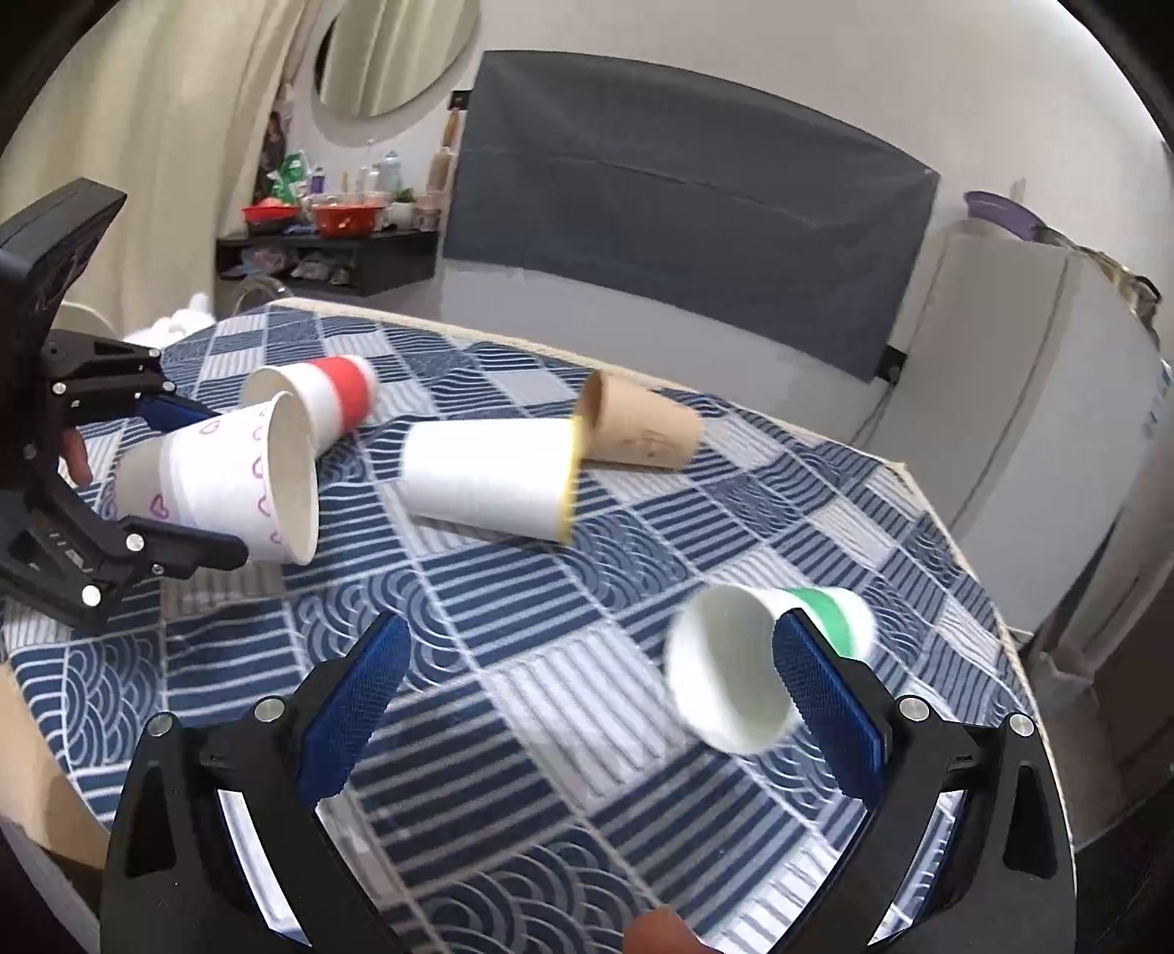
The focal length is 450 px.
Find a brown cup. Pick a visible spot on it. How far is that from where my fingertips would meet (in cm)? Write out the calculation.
Where the fingertips would meet: pixel (588, 612), depth ≈ 12.9 cm
Brown cup: pixel (633, 425), depth ≈ 31.2 cm
Ahead = object depth - fingertip depth = 31.2 - 12.9 = 18.3 cm
Right of the fingertips ≈ 3.3 cm
Down from the fingertips ≈ -8.0 cm
Total distance = √(ahead² + right² + down²) = √(18.3² + 3.3² + (-8.0)²) = 20.2 cm
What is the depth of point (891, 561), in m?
0.327
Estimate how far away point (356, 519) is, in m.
0.237
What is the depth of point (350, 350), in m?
0.429
